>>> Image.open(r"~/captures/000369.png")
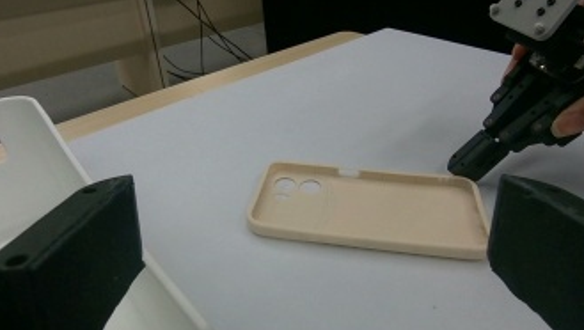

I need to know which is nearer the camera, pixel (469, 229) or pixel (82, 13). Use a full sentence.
In this photo, of pixel (469, 229) and pixel (82, 13), the one closer to the camera is pixel (469, 229).

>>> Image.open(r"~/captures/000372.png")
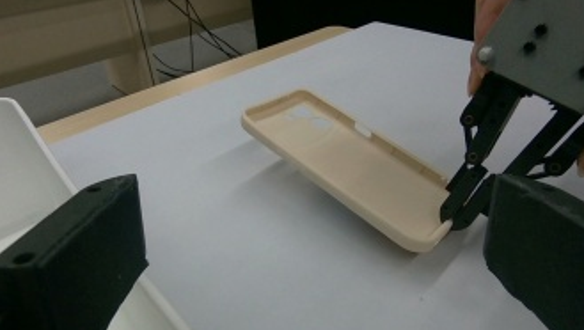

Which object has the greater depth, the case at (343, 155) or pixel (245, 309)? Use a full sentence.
Out of the case at (343, 155) and pixel (245, 309), the one further from the camera is the case at (343, 155).

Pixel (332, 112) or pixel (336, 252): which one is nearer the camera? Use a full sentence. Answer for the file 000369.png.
In the depth comparison of pixel (332, 112) and pixel (336, 252), the closer one is pixel (336, 252).

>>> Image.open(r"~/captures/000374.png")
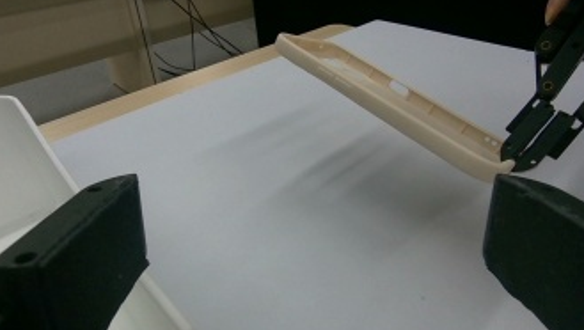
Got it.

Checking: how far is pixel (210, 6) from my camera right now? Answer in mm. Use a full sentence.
Pixel (210, 6) sits 1775 mm from the camera.

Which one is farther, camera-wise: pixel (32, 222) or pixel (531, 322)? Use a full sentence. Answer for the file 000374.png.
Comparing how far pixel (32, 222) and pixel (531, 322) are from the camera, the farther is pixel (32, 222).

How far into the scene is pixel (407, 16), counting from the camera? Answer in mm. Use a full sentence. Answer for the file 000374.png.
Pixel (407, 16) sits 1219 mm from the camera.

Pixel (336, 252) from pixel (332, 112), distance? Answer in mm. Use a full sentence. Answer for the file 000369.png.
The real-world distance between pixel (336, 252) and pixel (332, 112) is approximately 207 mm.

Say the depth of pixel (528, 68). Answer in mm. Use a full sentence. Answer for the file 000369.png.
From the lens, pixel (528, 68) is about 294 mm away.

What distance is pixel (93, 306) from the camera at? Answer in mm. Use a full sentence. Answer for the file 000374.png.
Seen from the camera, pixel (93, 306) lies at a depth of 72 mm.

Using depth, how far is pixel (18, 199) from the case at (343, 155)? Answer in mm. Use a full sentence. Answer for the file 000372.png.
The estimated distance from the case at (343, 155) to pixel (18, 199) is 241 mm.

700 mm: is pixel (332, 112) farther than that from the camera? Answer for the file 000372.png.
no

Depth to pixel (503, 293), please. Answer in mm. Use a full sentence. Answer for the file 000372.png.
Pixel (503, 293) lies at roughly 224 mm from the camera.

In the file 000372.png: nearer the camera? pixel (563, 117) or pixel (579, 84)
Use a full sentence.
Between pixel (579, 84) and pixel (563, 117), the nearer to the camera turns out to be pixel (579, 84).

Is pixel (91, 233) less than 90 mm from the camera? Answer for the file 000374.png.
yes

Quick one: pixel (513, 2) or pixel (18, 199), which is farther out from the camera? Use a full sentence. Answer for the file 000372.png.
Comparing how far pixel (18, 199) and pixel (513, 2) are from the camera, the farther is pixel (18, 199).

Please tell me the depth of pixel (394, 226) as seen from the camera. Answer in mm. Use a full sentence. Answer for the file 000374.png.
Looking through the camera, pixel (394, 226) is about 269 mm away.

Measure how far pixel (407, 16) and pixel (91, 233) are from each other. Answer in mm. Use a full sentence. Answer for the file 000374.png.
A straight line from pixel (407, 16) to pixel (91, 233) would be 1308 mm long.

